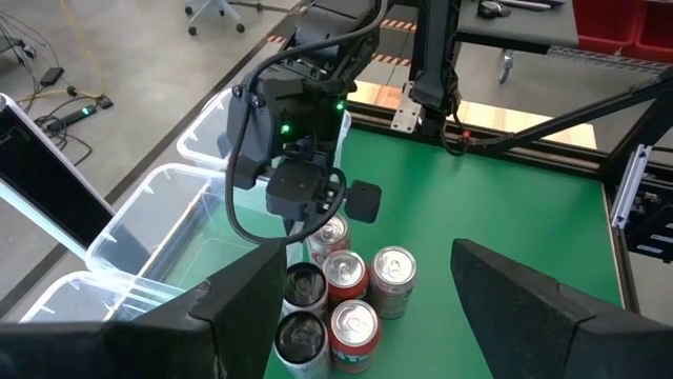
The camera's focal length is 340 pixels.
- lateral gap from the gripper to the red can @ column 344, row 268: 0.5 cm left.
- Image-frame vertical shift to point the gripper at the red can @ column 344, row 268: Down.
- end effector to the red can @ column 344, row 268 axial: 27.4 cm.
